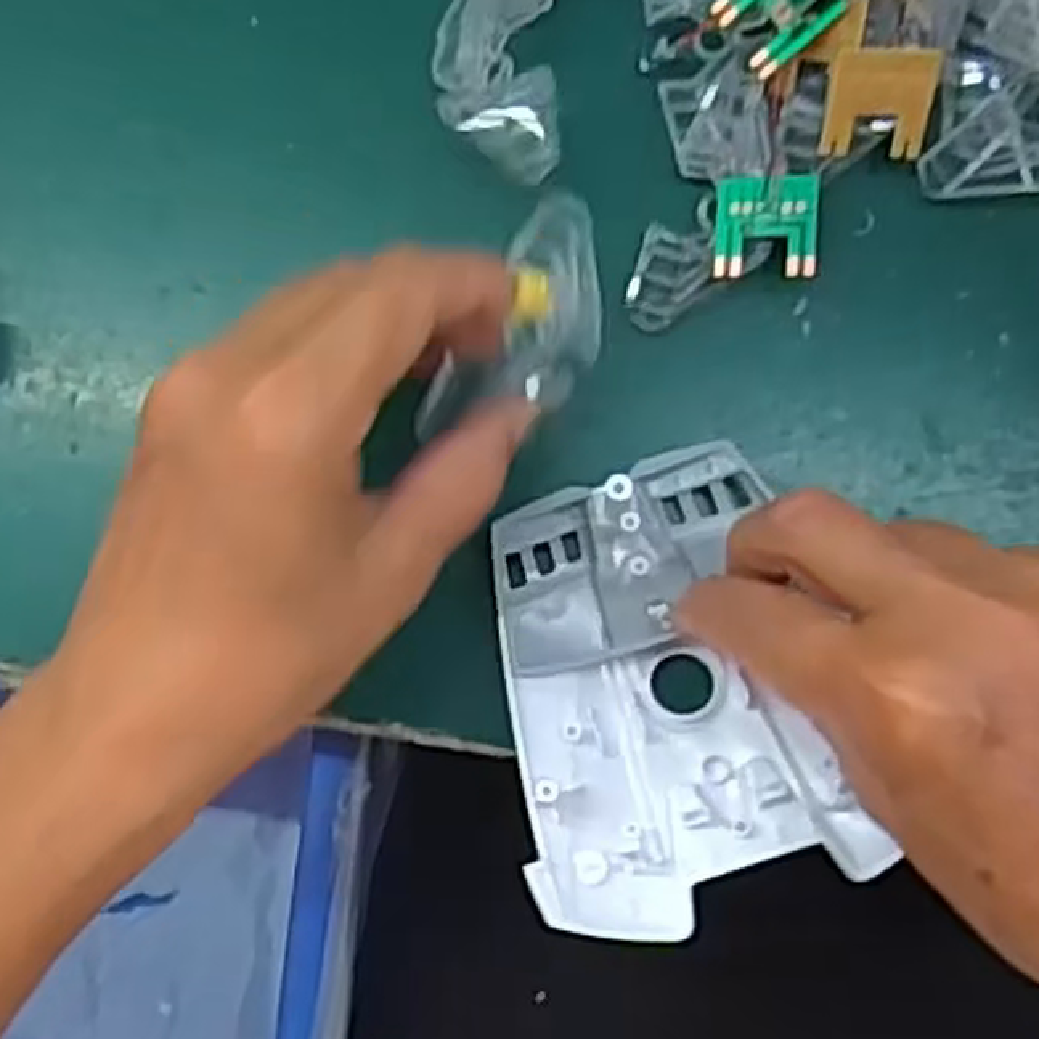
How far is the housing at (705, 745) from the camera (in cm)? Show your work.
Opposite edges: (535, 500), (690, 935)
Actual size ≈ 11.5 cm
Apparent size = √((690 - 535)² + (935 - 500)²) = 462 px
Focal length ≈ 1270 px
Distance = focal length · actual size / apparent size = 1270 · 11.5 / 462 = 31.6 cm
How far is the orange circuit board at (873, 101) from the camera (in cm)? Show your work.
Opposite edges: (825, 101), (934, 101)
Actual size ≈ 2.7 cm
Apparent size = 934 - 825 = 109 px
Distance = focal length · actual size / apparent size = 1270 · 2.7 / 109 = 31.5 cm
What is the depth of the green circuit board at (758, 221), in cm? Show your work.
Opposite edges: (713, 227), (818, 227)
Actual size ≈ 2.7 cm
Apparent size = 818 - 713 = 105 px
Distance = focal length · actual size / apparent size = 1270 · 2.7 / 105 = 32.7 cm
